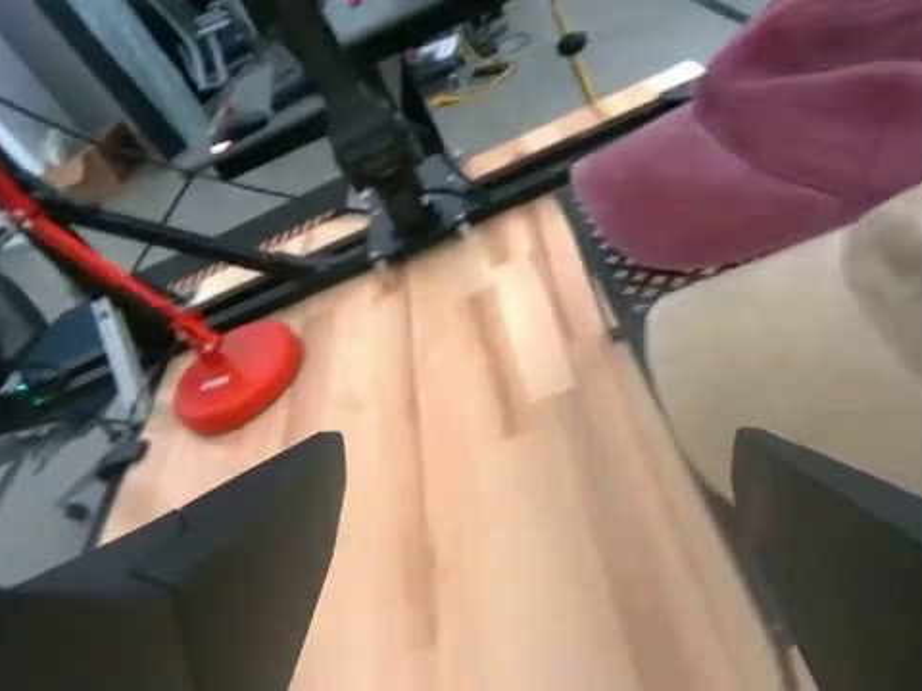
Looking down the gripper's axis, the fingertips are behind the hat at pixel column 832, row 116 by 213 millimetres.
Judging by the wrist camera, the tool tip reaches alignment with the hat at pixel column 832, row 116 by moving up.
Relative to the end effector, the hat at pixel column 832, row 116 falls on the right.
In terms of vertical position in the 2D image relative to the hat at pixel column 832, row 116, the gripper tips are further down.
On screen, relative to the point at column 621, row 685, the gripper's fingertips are higher.
